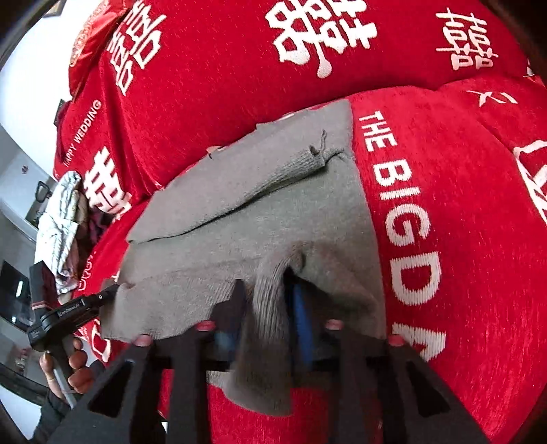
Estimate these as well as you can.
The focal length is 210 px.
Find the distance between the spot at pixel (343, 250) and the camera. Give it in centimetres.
13.0 centimetres.
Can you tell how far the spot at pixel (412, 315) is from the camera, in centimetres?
9.0 centimetres.
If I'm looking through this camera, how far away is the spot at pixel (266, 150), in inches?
10.1 inches.
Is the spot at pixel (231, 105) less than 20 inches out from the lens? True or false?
True.
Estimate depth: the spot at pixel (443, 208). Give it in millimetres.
108 millimetres.
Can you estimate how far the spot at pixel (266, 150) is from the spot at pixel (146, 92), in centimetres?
37.9 centimetres.
